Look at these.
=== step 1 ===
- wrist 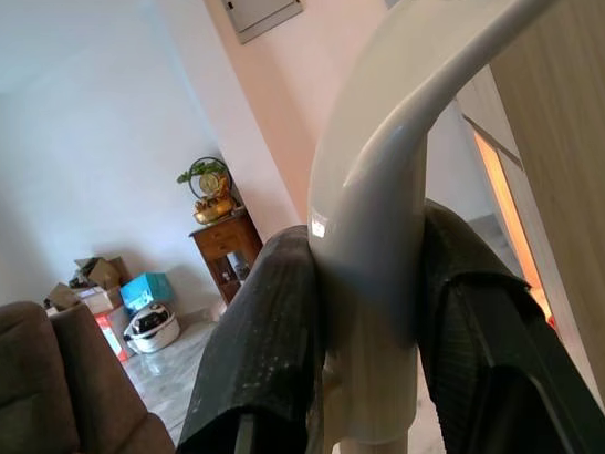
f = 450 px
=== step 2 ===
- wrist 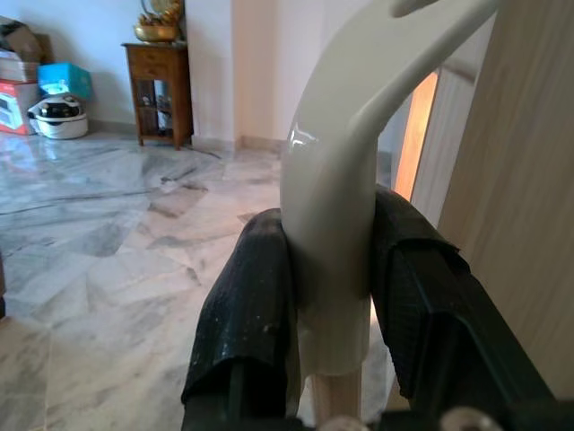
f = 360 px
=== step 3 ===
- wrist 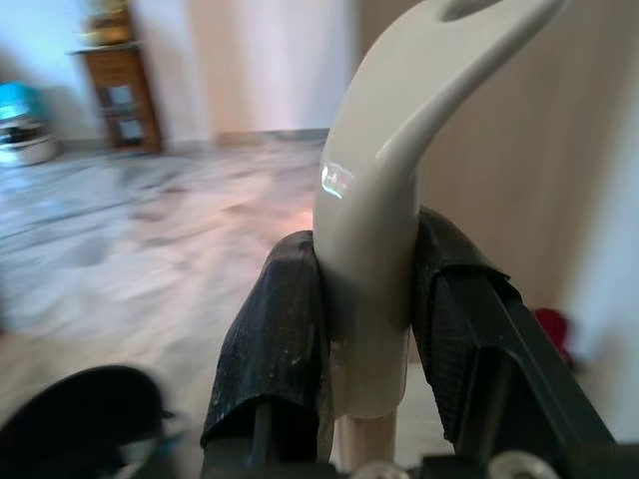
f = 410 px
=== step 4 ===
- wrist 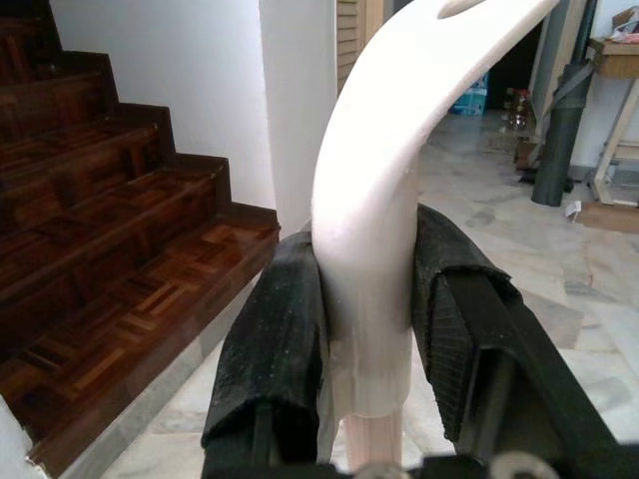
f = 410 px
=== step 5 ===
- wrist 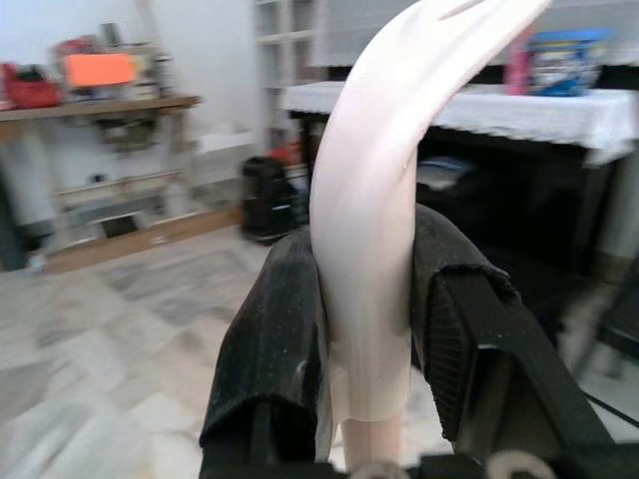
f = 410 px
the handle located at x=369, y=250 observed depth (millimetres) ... 69
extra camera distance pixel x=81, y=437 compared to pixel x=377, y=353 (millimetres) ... 906
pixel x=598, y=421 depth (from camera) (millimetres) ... 60
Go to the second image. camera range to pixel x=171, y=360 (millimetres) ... 961
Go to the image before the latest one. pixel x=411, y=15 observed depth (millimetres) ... 65
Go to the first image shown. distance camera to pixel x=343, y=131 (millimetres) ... 72
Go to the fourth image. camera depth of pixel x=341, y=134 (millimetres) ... 69
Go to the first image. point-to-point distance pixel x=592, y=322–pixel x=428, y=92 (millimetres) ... 941
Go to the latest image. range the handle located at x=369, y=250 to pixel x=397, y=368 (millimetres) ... 36
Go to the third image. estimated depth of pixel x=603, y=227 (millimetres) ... 729
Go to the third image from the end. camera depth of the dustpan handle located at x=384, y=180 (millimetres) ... 64
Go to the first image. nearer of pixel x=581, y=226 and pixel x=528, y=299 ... pixel x=528, y=299
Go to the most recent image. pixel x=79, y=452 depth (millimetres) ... 958
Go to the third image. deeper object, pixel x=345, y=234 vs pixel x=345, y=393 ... pixel x=345, y=393
